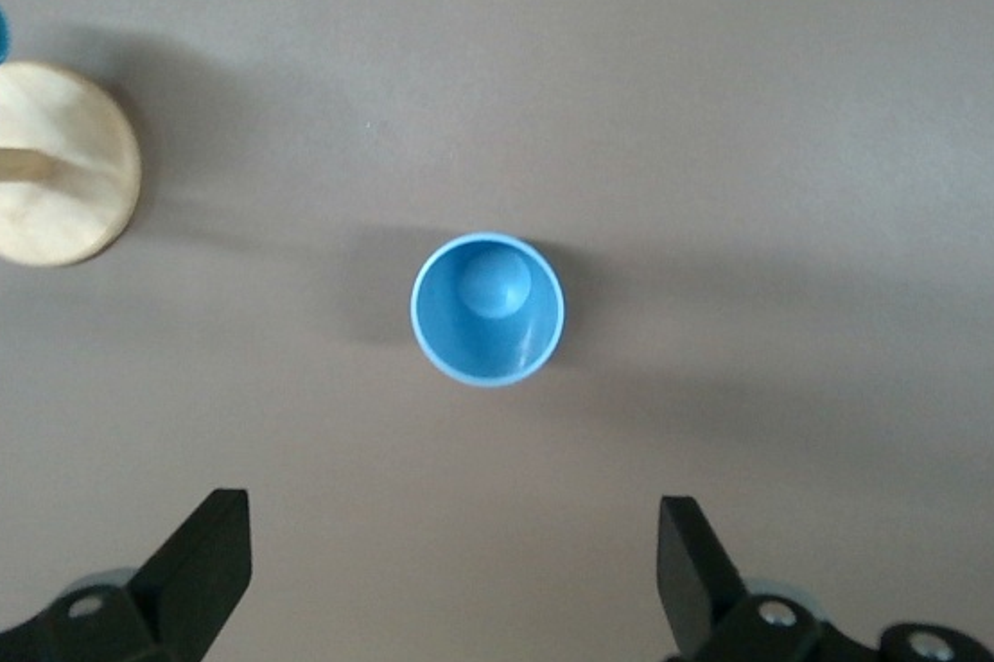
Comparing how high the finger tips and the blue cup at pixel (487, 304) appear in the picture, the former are lower.
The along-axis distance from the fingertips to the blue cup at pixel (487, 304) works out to 29.8 cm.
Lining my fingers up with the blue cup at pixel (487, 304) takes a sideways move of 0.2 cm right.
